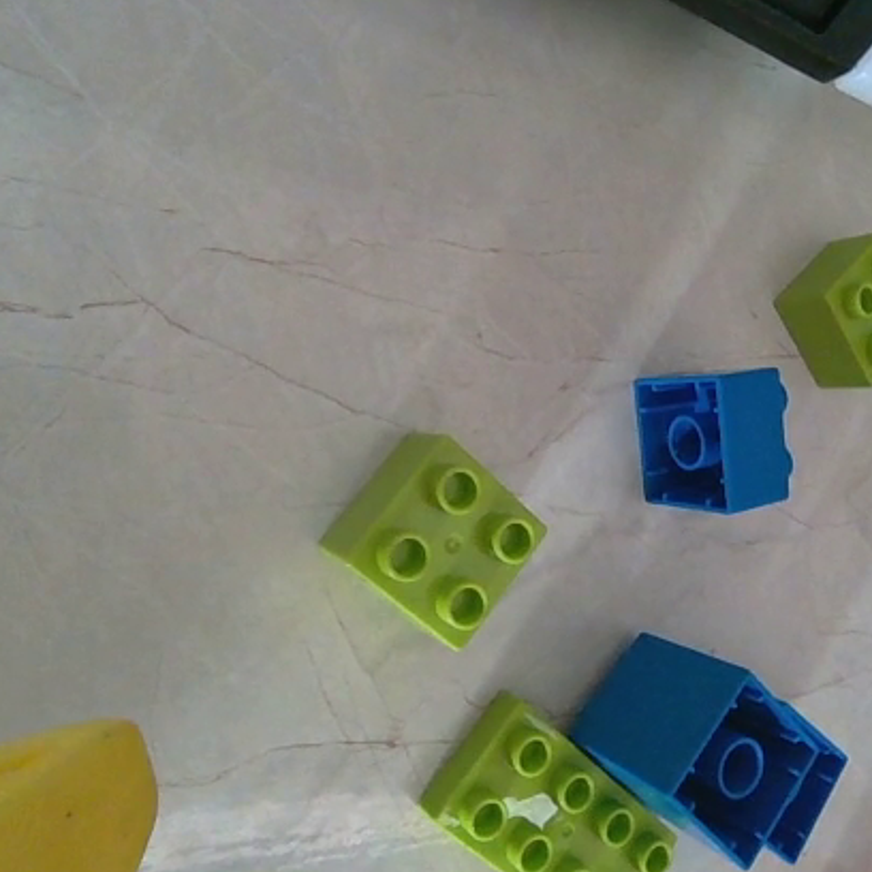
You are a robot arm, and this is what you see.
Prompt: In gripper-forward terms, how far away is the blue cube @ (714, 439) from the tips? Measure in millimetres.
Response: Roughly 108 millimetres ahead of the tips.

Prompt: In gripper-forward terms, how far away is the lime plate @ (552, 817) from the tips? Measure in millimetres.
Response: Roughly 66 millimetres ahead of the tips.

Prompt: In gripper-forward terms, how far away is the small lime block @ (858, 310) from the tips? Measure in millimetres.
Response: Roughly 144 millimetres ahead of the tips.

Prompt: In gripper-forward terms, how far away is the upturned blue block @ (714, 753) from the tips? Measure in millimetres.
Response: Roughly 63 millimetres ahead of the tips.

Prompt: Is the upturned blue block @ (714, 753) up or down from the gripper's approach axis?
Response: Move down.

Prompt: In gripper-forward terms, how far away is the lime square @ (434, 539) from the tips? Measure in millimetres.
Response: Roughly 72 millimetres ahead of the tips.

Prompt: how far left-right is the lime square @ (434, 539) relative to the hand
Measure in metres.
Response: Just about 0.026 metres left.

